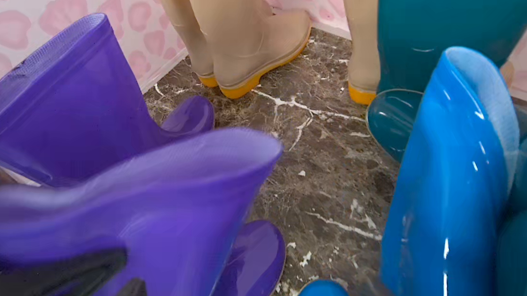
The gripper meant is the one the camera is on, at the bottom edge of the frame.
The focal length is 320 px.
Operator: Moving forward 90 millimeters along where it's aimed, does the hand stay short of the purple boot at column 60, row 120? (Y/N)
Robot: Y
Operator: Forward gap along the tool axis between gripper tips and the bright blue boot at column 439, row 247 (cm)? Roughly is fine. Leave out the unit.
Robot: 8
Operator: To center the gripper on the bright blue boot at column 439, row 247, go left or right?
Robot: right
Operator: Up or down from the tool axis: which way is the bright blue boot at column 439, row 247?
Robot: down
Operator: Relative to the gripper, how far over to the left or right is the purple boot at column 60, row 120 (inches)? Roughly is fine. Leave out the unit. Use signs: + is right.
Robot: -7
